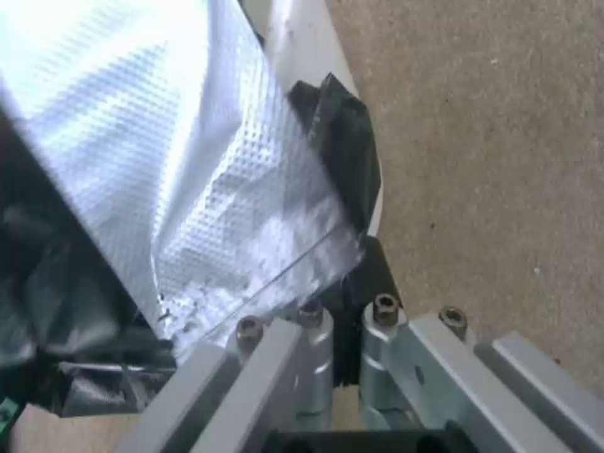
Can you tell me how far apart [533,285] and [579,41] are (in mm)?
187

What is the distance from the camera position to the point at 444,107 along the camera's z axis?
341 millimetres

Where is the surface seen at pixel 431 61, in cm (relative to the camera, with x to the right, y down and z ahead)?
(15.0, -14.4, 35.3)

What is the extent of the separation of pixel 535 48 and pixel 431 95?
10.2 cm

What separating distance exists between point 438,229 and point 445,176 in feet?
0.15

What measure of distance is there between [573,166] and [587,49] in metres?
0.09

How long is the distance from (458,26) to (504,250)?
196 mm

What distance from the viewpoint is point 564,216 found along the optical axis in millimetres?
281

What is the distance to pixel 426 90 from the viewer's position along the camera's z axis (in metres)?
0.35

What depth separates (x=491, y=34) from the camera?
330 mm

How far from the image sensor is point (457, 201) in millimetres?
322

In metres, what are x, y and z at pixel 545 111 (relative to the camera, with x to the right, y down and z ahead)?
(0.241, -0.086, 0.299)

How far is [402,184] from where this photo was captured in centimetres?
35.0

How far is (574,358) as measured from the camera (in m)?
0.27

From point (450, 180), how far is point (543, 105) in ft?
0.33

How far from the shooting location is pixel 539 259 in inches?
11.18

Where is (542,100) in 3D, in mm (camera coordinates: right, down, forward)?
(240, -95, 302)

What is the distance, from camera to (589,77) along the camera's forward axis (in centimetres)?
29.0
